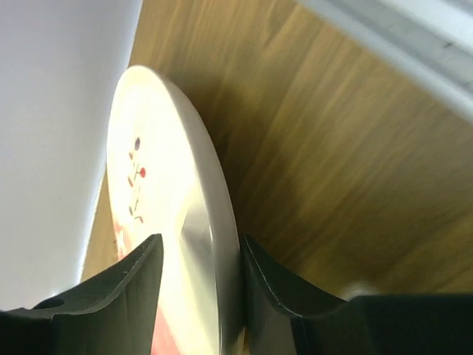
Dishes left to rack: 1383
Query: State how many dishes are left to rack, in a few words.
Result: 1383 dishes
Query: State whether the pink-and-cream plate seen at x=157, y=181 appears left or right of the gripper. Answer in a sentence.
Result: With respect to the fingers, the pink-and-cream plate seen at x=157, y=181 is located on the left.
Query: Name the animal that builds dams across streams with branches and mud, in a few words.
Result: The beaver
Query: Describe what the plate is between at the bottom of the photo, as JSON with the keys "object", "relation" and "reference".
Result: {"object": "plate", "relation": "between", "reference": "black gripper fingers"}
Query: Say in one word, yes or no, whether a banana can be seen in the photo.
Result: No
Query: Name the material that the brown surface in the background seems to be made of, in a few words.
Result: Wood, or a wood-look material
Query: Along the approach direction, how far is the pink-and-cream plate seen at x=157, y=181 past the fingertips? Answer in a sentence.
Result: Projected onto the approach axis, the distance from the fingertips to the pink-and-cream plate seen at x=157, y=181 comes to 0.058 metres.
